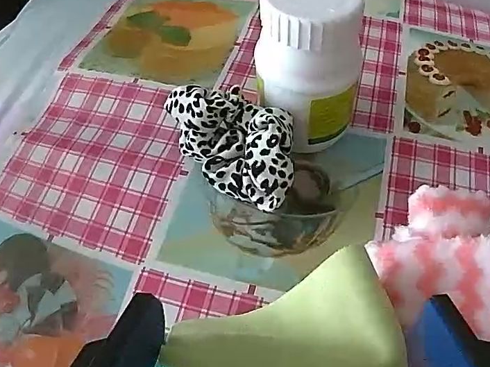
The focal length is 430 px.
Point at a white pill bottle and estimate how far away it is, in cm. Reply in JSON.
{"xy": [311, 12], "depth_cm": 17.9}
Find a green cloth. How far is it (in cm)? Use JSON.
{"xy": [318, 356], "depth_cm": 10.9}
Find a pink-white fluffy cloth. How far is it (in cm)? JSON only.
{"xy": [446, 252], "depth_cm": 16.9}
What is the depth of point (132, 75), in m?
0.29
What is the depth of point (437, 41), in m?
0.32
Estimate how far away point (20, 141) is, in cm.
25.3
